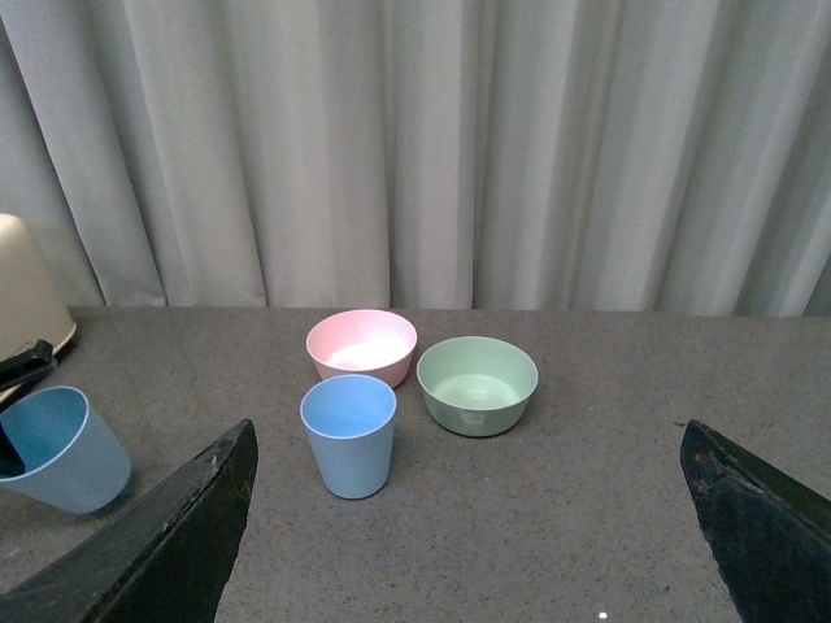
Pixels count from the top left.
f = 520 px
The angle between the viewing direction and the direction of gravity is 61°.
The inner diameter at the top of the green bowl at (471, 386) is 114 millimetres.
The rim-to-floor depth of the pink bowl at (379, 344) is 44 millimetres.
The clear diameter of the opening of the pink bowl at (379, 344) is 116 millimetres.
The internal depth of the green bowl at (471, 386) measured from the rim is 44 millimetres.
